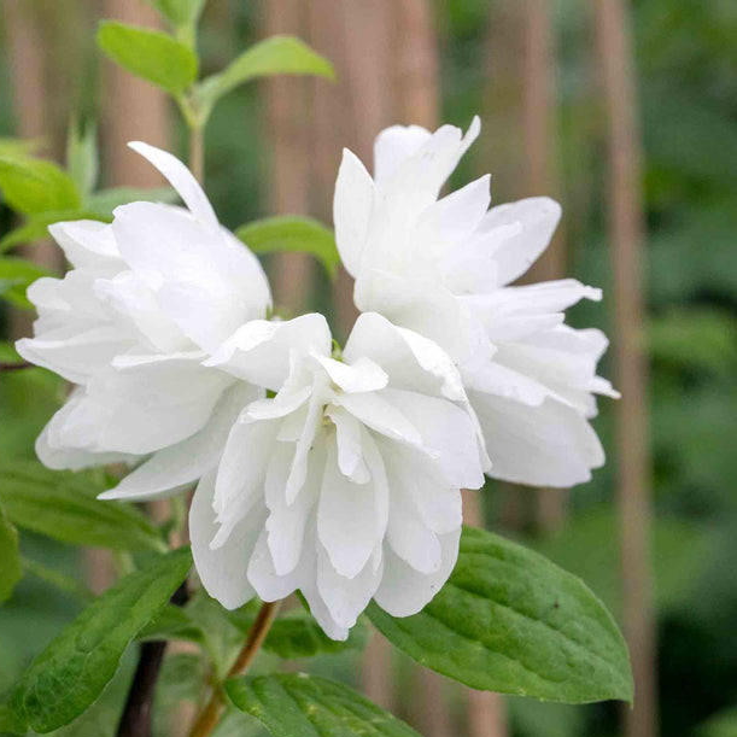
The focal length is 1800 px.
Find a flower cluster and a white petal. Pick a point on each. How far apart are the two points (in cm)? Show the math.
Flower cluster: at (308, 404), depth ≈ 26.8 cm
White petal: at (185, 454), depth ≈ 27.7 cm
Gap across the image ≈ 2.0 cm
Depth gap = 27.7 - 26.8 = 0.9 cm
Total distance = √(gap across the image² + depth gap²) = √(2.0² + 0.9²) = 2.2 cm
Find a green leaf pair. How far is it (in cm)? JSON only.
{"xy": [186, 63], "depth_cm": 34.5}
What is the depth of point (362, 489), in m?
0.273
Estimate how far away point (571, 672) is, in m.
0.277
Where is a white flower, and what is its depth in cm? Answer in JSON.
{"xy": [475, 299], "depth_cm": 27.2}
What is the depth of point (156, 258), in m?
0.264
